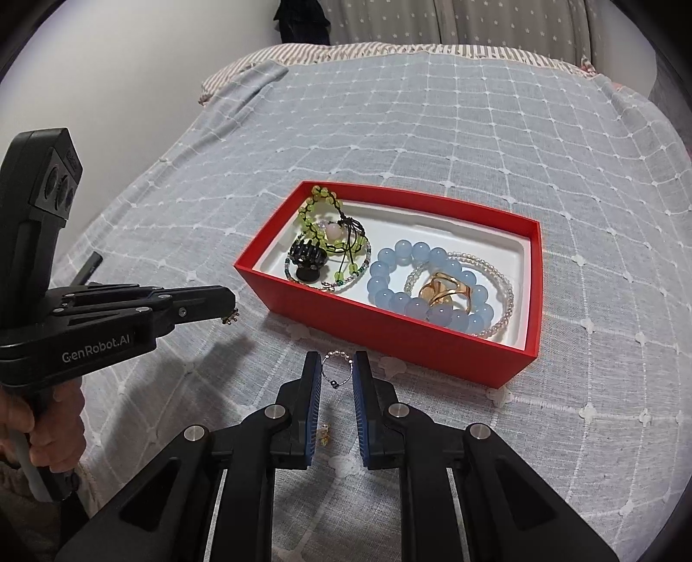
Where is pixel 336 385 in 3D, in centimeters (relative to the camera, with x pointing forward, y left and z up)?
(15.5, 0.1, -5.7)

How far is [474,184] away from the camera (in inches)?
10.12

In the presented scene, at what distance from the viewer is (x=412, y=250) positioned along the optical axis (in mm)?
157

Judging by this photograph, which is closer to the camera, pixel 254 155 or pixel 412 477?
pixel 412 477

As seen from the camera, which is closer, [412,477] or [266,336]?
[412,477]

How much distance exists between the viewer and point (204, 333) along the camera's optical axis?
0.20 metres

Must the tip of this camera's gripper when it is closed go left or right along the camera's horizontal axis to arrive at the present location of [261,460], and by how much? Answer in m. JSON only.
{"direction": "left", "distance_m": 0.021}

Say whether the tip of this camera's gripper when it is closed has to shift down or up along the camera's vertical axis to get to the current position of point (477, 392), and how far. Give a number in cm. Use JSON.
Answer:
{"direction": "down", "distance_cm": 2.4}

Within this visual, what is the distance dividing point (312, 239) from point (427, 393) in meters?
0.13

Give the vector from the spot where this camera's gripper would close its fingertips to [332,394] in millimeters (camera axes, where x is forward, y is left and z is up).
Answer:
(28, 5, -27)

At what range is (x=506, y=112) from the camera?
37.1 cm

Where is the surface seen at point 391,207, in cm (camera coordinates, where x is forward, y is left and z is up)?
(18.1, -3.8, 6.0)

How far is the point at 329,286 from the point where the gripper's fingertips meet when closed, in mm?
53

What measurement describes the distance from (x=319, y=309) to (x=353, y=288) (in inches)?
0.95

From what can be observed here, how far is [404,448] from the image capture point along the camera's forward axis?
6.4 centimetres

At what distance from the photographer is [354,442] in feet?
0.45

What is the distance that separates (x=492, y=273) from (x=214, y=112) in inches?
37.33

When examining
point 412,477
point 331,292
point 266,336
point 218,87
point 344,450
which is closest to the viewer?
point 412,477

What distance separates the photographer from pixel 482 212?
0.15 metres

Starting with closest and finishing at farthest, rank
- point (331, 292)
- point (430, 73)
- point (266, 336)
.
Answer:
point (331, 292), point (266, 336), point (430, 73)

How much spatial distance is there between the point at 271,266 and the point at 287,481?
142 mm

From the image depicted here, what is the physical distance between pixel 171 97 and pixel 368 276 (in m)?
1.79

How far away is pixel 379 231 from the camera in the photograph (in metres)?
0.18

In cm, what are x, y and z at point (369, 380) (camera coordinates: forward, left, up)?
(9.6, -1.2, -3.4)

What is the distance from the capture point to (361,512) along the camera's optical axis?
107mm

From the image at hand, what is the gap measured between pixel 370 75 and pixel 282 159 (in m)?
0.48

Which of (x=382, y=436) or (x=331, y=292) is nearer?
(x=382, y=436)
